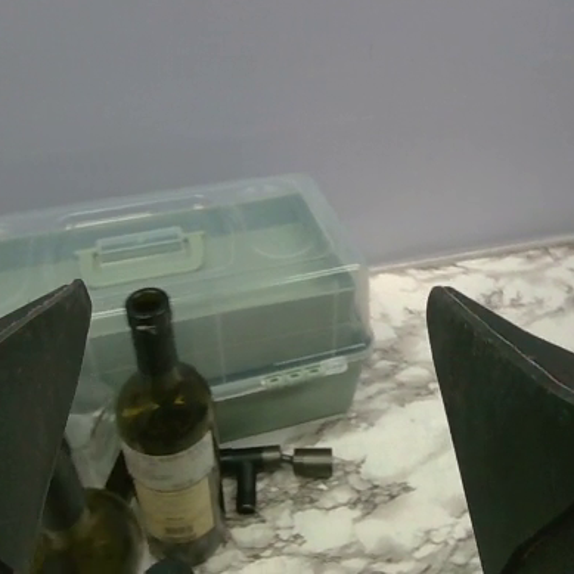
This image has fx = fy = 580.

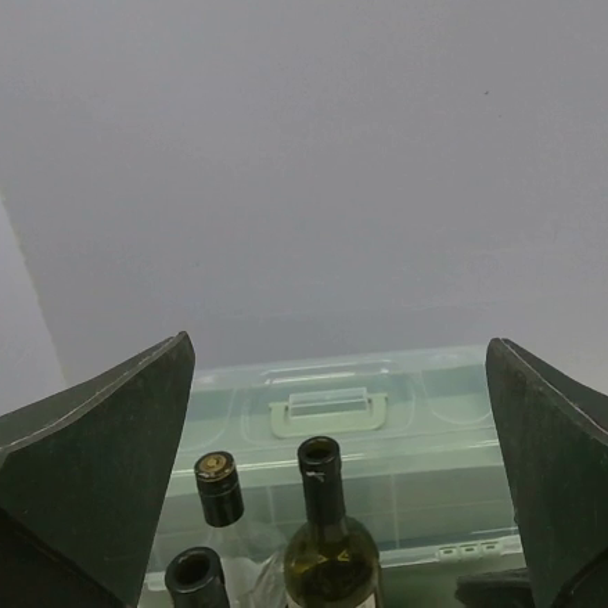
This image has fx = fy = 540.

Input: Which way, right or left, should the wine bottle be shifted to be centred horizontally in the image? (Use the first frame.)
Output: right
